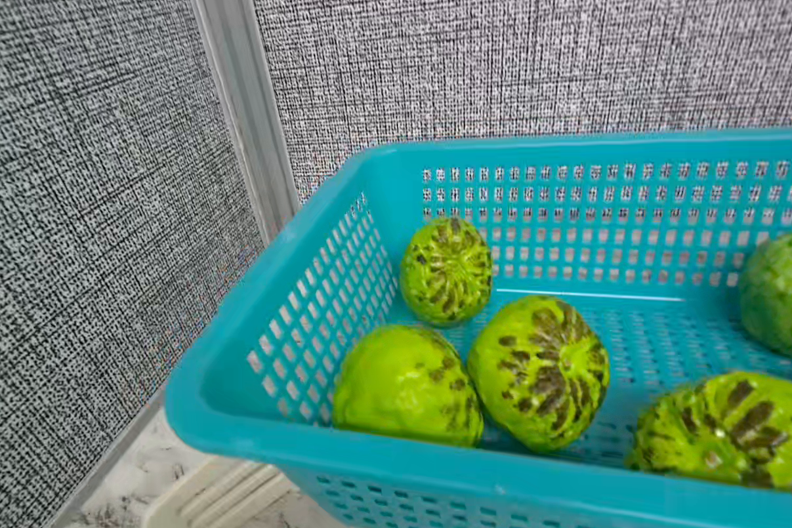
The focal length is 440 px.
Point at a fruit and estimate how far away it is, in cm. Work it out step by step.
Location: (539, 365)
Edges: (497, 422), (584, 321)
Apparent span = sqrt((584 - 497)^2 + (422 - 321)^2) = 133 px
Physical span: about 6.1 cm
Distance = focal length * physical span / apparent span = 440 * 6.1 / 133 = 20.2 cm
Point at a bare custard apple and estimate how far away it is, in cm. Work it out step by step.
Location: (447, 264)
Edges: (400, 271), (491, 271)
Apparent span = 491 - 400 = 91 px
Physical span: about 6.0 cm
Distance = focal length * physical span / apparent span = 440 * 6.0 / 91 = 29.0 cm
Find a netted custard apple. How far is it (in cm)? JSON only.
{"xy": [745, 427], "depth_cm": 15.6}
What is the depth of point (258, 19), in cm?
44.2
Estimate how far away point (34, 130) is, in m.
0.287
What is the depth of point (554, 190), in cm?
30.6
